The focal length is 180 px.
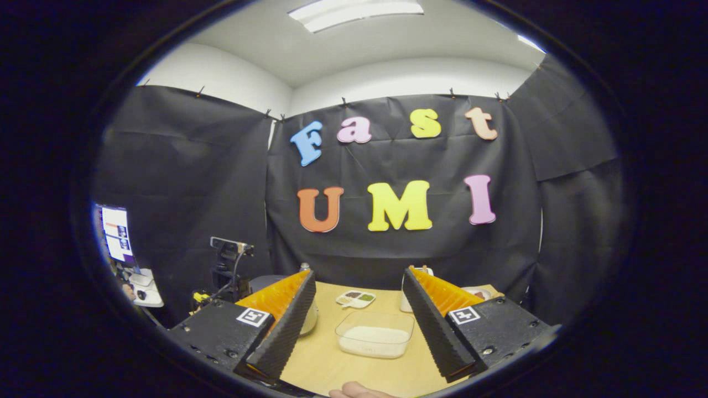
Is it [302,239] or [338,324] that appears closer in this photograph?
[338,324]

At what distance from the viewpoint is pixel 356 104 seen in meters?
1.13

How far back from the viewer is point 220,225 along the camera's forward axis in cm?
92.5

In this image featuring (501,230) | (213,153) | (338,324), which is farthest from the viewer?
(213,153)

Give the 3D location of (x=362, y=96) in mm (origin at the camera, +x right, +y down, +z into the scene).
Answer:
(51, -955, 1163)

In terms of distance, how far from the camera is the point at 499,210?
28.91 inches

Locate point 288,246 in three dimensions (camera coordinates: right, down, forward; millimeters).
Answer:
(-442, 329, 1074)

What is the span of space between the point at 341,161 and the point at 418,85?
1.07 m

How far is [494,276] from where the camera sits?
68.6 centimetres

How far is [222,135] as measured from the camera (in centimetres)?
97.3

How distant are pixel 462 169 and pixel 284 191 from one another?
1.14 metres

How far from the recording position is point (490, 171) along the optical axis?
78.1 centimetres

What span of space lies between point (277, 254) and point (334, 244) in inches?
17.62

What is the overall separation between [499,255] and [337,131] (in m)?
1.35

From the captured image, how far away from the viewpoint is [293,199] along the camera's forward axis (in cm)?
111.6

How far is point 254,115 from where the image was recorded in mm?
1108

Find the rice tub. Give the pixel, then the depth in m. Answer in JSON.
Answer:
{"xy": [376, 335], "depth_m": 0.427}
